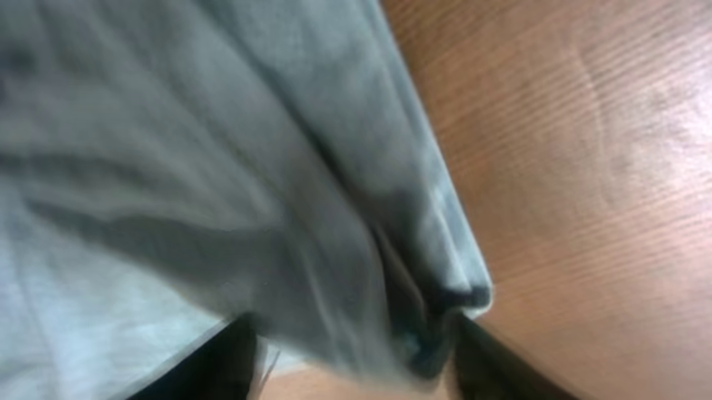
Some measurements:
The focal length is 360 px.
Q: How far is the spot at [312, 52] from where the picture was taken (cm)?
A: approximately 7.1 cm
Q: what depth is the spot at [523, 339] at
Measure in cm.
A: approximately 10.9 cm
Q: dist the spot at [474, 301] to the spot at [159, 203] (cm)?
A: approximately 8.8 cm
